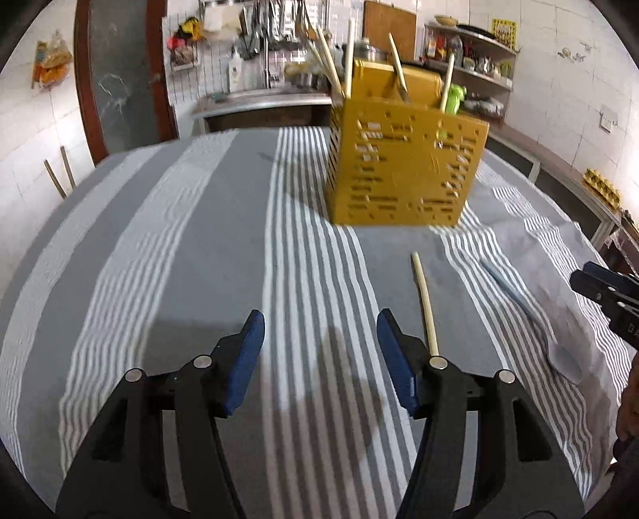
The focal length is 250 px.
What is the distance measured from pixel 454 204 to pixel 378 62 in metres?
0.178

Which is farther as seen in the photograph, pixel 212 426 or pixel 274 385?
pixel 274 385

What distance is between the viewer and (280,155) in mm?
371

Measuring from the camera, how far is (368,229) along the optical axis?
248 millimetres

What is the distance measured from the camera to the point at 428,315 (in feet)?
0.566

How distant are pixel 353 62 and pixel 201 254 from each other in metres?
0.250

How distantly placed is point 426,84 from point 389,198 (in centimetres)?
14.9

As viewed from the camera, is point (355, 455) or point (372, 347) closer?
point (355, 455)

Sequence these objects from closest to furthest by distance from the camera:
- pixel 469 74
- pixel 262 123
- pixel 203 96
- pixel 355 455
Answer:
pixel 355 455, pixel 262 123, pixel 203 96, pixel 469 74

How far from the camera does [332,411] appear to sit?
0.125 meters

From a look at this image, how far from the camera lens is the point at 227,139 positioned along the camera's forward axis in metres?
0.426

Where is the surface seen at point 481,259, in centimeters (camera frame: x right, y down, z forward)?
(17.2, 0.5, 22.1)

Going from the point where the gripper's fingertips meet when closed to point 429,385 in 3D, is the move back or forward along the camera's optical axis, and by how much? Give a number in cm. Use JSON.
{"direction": "back", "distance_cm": 6.3}

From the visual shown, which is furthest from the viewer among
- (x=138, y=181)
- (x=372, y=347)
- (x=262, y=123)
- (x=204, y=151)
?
(x=262, y=123)

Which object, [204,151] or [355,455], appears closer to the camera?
[355,455]

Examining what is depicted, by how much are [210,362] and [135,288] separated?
165mm

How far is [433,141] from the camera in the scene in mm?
191

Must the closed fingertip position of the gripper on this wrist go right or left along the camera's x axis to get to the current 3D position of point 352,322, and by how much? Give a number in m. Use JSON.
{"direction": "right", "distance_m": 0.024}

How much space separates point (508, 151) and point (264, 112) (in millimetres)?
1299

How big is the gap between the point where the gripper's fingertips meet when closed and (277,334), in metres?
0.047

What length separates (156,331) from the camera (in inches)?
5.97

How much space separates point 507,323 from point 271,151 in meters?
0.403

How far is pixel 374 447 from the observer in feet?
0.353

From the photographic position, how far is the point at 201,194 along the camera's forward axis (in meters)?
0.283

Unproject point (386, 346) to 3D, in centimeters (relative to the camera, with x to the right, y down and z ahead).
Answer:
(3.0, 4.1, 10.1)

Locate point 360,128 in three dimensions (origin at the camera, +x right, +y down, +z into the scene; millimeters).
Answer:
(34, -104, 183)

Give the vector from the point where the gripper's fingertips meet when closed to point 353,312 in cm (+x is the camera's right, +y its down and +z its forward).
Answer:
(2.5, 0.8, 4.7)
